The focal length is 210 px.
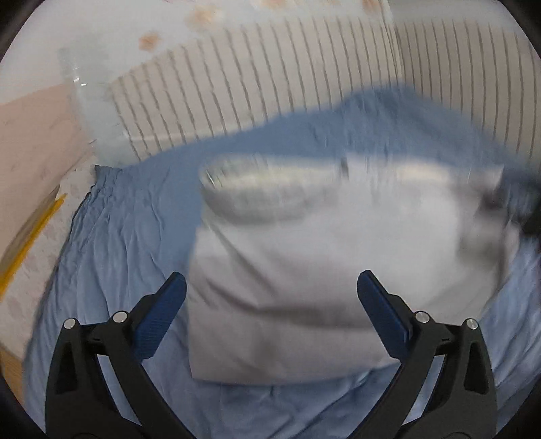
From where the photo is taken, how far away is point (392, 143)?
2.220 feet

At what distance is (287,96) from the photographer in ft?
3.318

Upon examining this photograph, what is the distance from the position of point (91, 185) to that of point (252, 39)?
115.1cm

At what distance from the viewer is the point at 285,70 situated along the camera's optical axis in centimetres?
91.5

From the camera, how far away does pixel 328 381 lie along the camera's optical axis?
197 millimetres

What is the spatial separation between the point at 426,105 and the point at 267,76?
90.0 centimetres

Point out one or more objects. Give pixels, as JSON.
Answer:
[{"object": "striped headboard", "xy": [270, 68]}, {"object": "blue bedsheet", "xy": [128, 230]}]

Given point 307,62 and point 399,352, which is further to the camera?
point 307,62

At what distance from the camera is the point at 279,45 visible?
2.692 feet

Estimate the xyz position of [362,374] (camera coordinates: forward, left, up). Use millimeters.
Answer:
(187, -121, -200)

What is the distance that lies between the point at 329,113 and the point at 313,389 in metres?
1.233

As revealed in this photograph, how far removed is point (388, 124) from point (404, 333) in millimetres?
1066

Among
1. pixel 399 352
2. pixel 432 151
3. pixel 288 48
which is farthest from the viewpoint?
pixel 288 48

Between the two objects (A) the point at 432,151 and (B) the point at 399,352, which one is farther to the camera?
(A) the point at 432,151

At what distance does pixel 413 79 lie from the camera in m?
0.841

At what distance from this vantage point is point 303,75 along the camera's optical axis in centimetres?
93.2

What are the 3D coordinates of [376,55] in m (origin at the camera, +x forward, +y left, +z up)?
(0.798, -0.631, 0.934)

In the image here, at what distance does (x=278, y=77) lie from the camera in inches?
37.11
